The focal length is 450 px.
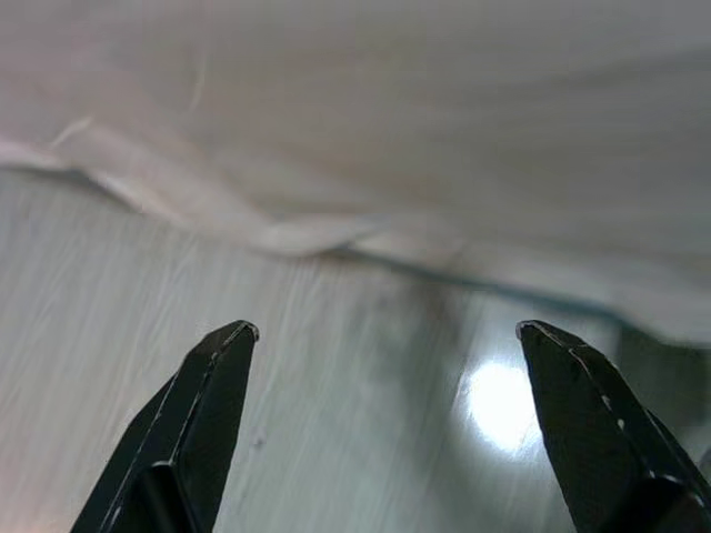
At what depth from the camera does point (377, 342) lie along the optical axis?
473 millimetres

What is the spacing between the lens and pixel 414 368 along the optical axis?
0.46 metres

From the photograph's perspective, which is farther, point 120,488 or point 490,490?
point 490,490

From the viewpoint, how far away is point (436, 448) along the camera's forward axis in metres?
0.44

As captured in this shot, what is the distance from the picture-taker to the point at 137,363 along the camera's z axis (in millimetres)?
526

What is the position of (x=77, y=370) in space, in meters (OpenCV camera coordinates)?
(-0.339, 0.127, 0.546)

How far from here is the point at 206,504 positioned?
7.3cm

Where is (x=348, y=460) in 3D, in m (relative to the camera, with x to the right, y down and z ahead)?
(-0.009, 0.195, 0.451)

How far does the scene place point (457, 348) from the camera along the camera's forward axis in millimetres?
453

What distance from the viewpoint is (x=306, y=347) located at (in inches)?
19.19

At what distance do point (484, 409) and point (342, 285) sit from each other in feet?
0.63

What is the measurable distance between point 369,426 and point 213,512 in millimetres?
400

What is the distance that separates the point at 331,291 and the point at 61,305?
361 millimetres

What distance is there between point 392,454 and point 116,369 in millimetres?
337

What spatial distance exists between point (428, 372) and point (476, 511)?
0.434 feet

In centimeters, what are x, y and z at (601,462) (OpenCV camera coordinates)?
(4.1, 3.3, 7.5)

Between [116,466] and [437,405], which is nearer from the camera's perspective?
[116,466]

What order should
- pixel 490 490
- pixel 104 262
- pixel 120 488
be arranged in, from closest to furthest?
pixel 120 488 → pixel 490 490 → pixel 104 262

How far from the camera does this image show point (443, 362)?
1.489 ft

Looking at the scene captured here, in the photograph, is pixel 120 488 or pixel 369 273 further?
pixel 369 273

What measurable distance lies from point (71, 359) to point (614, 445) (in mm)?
625

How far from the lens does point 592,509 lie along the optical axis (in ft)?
0.26

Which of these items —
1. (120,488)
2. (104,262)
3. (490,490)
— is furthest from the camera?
(104,262)
